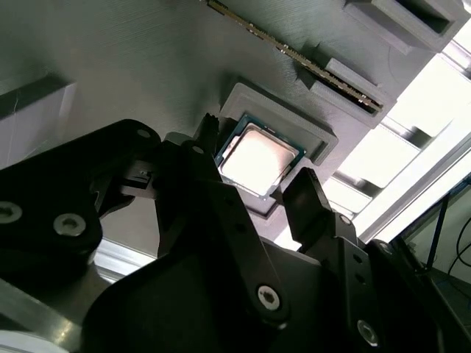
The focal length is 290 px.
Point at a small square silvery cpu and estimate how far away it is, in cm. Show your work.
Location: (255, 157)
Opposite edges: (227, 141), (282, 177)
Span in the image = √((282 - 227)² + (177 - 141)²) = 66 px
True span ≈ 3.5 cm
Depth = focal length · true span / span in the image = 290 · 3.5 / 66 = 15.4 cm
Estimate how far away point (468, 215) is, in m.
1.109
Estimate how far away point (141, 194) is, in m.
0.110
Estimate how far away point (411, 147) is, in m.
0.166
